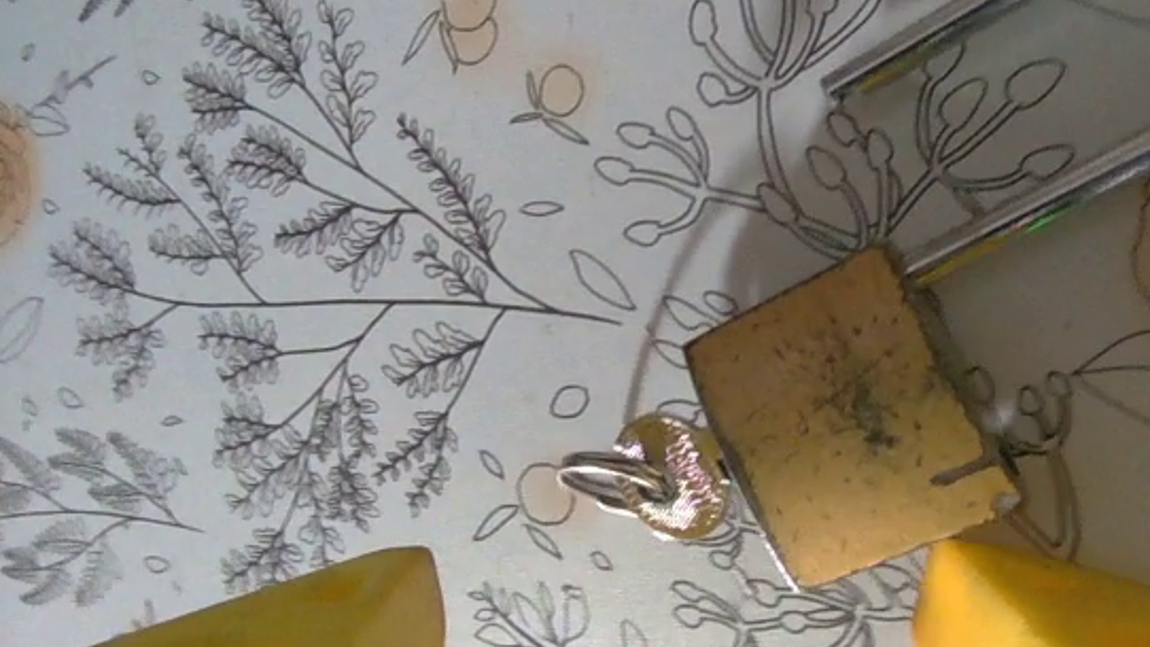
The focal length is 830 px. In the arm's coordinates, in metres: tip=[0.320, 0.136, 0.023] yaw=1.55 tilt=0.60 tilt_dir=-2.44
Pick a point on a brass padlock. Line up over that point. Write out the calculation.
Brass padlock: at (854, 412)
Where the gripper would land: (726, 554)
Gap right in the image: about 0.020 m
Gap up in the image: about 0.021 m
Image right, in the arm's axes = (cos(yaw), sin(yaw)) = (cos(1.55), sin(1.55)) = (0.021, 1.000)
Image up, in the arm's axes = (-sin(yaw), cos(yaw)) = (-1.000, 0.021)
Move = gap right * image right + gap up * image up = 0.020 * (0.021, 1.000) + 0.021 * (-1.000, 0.021) = (-0.021, 0.020) m
Target = tip + move = (0.320, 0.136) + (-0.021, 0.020) = (0.299, 0.156) m
Distance to move = sqrt((-0.021)^2 + 0.020^2) = 0.029 m
Already lined up (within 0.02 m)? 0.029 >= 0.02, so no
